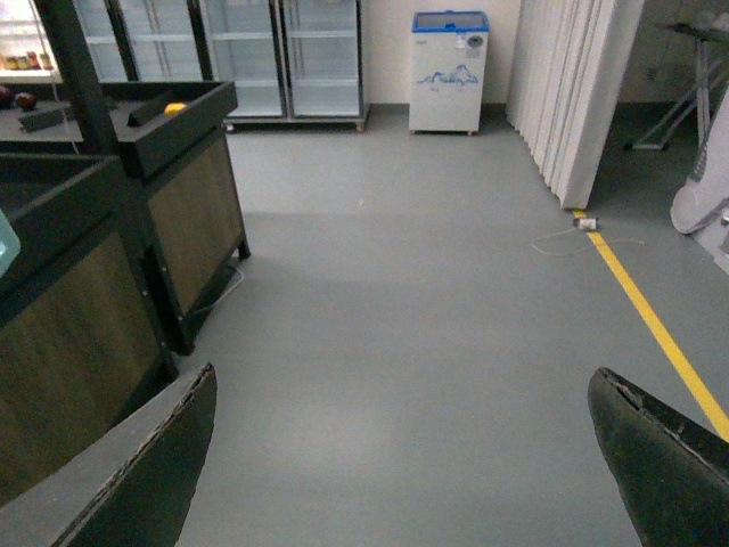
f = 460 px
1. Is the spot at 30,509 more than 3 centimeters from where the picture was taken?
Yes
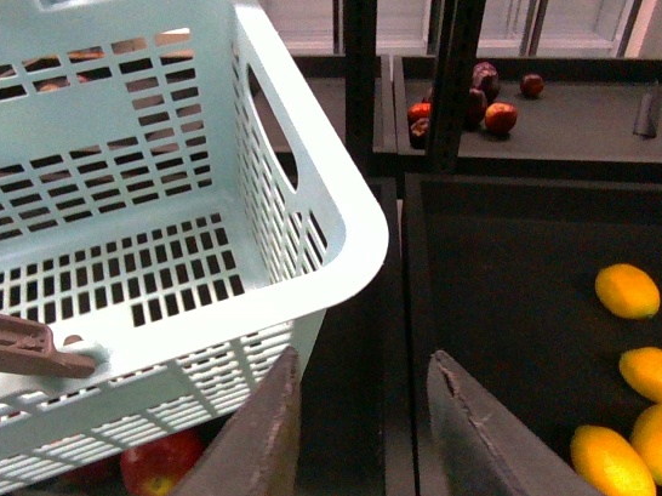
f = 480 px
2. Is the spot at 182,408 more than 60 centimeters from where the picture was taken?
No
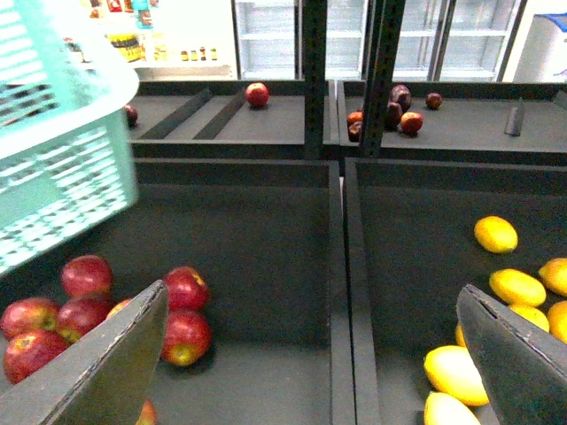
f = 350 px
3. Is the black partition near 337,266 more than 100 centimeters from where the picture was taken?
No
